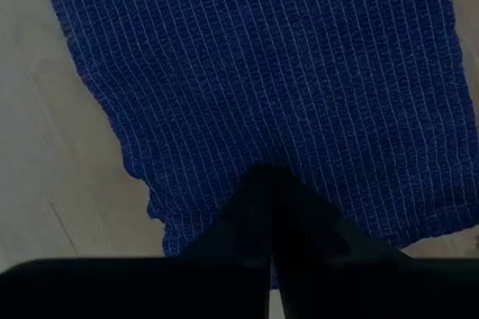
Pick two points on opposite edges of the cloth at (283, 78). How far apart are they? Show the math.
Physical size ≈ 9.9 cm
Opposite edges: (87, 85), (462, 72)
Apparent size = sqrt((462 - 87)^2 + (85 - 72)^2) = 375 px
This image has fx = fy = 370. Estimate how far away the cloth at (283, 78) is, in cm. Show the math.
Depth = focal length * physical size / apparent size = 370 * 9.9 / 375 = 9.8 cm
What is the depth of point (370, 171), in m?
0.098
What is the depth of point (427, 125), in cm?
9.3
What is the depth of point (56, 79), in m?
0.105
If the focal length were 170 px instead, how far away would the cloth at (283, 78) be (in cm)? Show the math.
Depth = focal length * physical size / apparent size = 170 * 9.9 / 375 = 4.5 cm
